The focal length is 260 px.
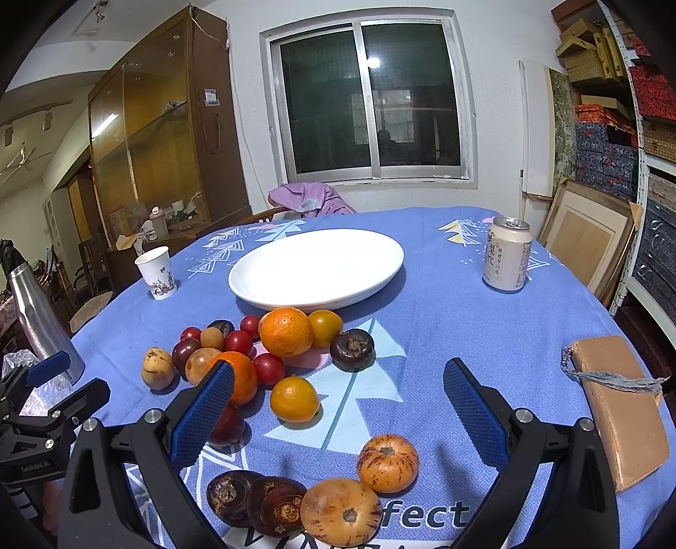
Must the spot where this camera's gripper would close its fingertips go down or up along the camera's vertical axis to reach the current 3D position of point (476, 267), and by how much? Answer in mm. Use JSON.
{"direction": "up", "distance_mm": 68}

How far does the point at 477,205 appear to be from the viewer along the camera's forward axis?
1.30 meters

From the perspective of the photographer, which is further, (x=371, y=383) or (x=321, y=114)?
(x=321, y=114)

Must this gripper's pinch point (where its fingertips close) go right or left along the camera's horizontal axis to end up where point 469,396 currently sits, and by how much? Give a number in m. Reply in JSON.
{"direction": "right", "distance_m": 0.047}

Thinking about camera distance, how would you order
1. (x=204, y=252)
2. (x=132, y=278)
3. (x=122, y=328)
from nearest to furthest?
(x=122, y=328), (x=204, y=252), (x=132, y=278)

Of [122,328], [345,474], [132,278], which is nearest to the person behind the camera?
[345,474]

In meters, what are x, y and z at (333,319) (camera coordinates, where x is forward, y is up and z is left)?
(0.251, -0.031, 0.005)

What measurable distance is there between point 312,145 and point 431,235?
1.31m

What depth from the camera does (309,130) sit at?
4.673ft

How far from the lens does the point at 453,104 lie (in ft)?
3.70

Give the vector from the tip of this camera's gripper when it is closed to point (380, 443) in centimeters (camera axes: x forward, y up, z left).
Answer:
(0.9, -5.9, -2.4)

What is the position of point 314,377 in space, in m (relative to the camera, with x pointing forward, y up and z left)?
(0.229, -0.082, 0.023)

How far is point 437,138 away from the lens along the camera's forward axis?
1.27 meters

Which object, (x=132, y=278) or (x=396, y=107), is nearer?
(x=396, y=107)

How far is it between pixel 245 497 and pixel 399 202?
1503 millimetres

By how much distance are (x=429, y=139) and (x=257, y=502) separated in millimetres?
1650

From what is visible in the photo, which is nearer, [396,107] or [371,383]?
[371,383]

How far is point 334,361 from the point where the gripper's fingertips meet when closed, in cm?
11.0

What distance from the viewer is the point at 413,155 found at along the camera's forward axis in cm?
136.0

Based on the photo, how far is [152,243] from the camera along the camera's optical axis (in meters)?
1.19

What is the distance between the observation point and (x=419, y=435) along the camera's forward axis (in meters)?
0.16

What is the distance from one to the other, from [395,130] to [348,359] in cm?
149.5

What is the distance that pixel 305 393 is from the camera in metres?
0.18

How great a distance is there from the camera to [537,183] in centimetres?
108.9

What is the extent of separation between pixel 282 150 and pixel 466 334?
1.61 m

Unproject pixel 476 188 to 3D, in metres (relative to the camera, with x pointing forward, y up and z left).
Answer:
(1.255, 0.562, -0.776)

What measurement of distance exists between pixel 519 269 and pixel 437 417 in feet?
0.75
